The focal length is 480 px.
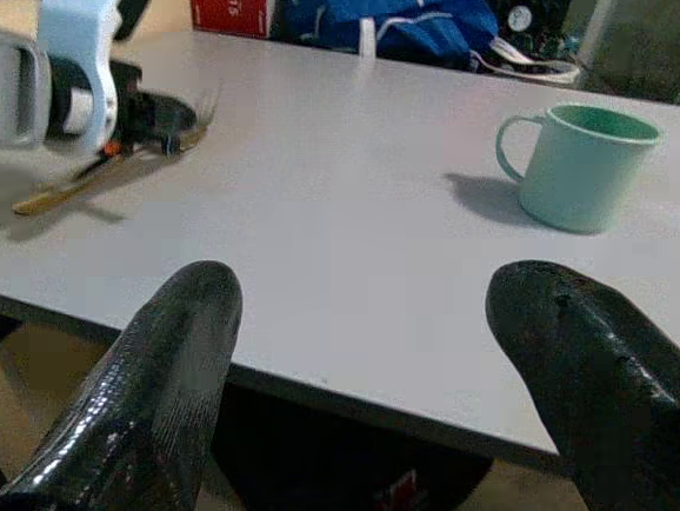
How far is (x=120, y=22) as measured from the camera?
27.4 centimetres

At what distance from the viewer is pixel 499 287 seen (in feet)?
0.326

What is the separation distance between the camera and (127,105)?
0.313 metres

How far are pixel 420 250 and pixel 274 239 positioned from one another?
9.9cm

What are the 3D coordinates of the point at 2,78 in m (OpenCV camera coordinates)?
(-0.159, -0.084, 0.220)

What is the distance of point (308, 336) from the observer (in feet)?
0.825

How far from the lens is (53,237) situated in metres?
0.299

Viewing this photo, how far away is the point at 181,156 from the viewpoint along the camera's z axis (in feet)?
1.348

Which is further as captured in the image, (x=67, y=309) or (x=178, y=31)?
(x=178, y=31)

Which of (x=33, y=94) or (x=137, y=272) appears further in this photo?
(x=137, y=272)

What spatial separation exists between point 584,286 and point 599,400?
0.063 ft

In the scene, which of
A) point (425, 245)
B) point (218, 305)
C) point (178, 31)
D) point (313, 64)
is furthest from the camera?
point (178, 31)

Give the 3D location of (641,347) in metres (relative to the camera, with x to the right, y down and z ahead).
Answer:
(0.042, 0.013, 0.066)

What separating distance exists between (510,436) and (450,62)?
74.7 cm

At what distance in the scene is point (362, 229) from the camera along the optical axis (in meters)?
0.343

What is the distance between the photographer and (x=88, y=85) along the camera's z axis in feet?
0.885

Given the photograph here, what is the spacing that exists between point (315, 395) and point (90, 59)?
224 millimetres

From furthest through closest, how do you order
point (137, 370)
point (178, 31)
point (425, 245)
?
1. point (178, 31)
2. point (425, 245)
3. point (137, 370)

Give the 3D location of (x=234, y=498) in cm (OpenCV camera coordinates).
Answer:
(-19.7, 45.4, 88.4)

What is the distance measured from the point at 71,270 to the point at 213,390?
0.774 feet

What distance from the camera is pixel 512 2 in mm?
986

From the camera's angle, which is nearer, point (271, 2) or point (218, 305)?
point (218, 305)

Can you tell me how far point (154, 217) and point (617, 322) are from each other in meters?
0.311
